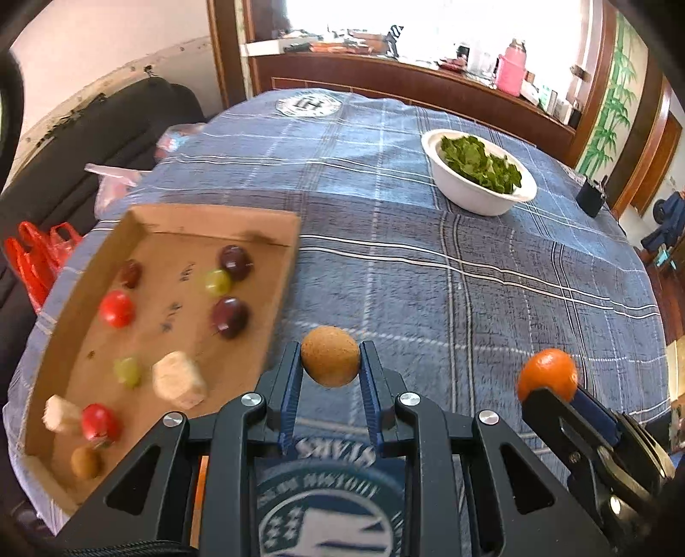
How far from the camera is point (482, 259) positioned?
22.9 cm

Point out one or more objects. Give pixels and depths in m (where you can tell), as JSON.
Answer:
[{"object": "black sofa", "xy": [107, 129]}, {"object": "cardboard tray", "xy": [274, 240], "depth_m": 0.229}, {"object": "orange", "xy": [548, 373]}, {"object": "table", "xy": [471, 300], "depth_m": 0.201}, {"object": "round brown fruit", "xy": [330, 358], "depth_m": 0.107}]

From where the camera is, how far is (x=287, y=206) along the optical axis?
25.6cm

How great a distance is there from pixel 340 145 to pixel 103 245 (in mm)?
332

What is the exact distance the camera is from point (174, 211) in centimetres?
22.5

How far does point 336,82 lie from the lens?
0.687 metres

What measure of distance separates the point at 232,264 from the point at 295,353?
0.118 metres

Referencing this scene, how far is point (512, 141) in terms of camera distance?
392mm

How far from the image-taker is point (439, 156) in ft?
0.874

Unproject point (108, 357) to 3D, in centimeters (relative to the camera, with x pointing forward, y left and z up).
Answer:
(16.3, 19.2, -6.7)

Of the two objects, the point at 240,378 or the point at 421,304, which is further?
the point at 421,304

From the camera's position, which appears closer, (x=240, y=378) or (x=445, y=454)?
(x=445, y=454)

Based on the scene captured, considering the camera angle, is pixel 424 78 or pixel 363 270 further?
pixel 424 78

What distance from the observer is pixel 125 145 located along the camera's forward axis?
0.707 m

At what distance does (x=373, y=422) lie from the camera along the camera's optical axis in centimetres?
7.6

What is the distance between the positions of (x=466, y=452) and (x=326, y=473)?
0.345 ft

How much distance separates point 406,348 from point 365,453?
0.079 m

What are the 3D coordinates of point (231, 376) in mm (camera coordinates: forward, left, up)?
(165, 68, -66)
